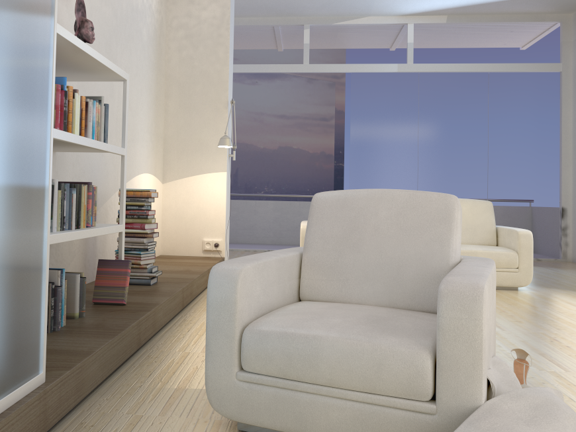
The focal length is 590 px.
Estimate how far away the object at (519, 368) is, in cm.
257.7
